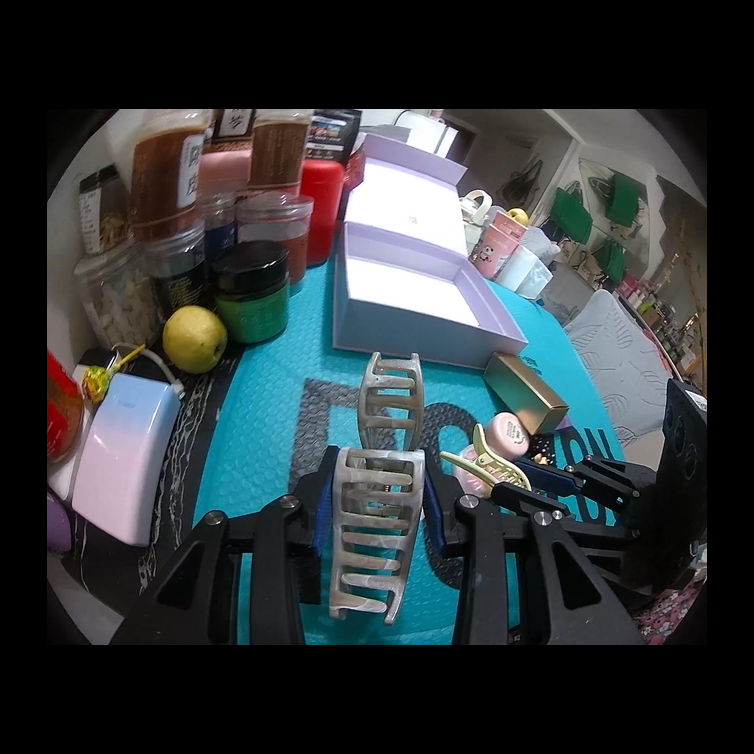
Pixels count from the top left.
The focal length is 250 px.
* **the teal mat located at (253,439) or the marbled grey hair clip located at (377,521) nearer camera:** The marbled grey hair clip.
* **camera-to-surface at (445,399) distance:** 244 millimeters.
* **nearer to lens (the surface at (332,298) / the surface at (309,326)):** The surface at (309,326).
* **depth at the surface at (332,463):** 102 millimeters.
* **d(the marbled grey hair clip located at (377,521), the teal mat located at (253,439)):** 119 millimeters.
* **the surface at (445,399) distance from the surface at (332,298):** 176 millimeters.
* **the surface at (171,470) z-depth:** 130 millimeters.
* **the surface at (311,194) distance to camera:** 231 millimeters.
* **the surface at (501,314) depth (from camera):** 313 millimeters.
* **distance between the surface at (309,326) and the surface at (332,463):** 183 millimeters.
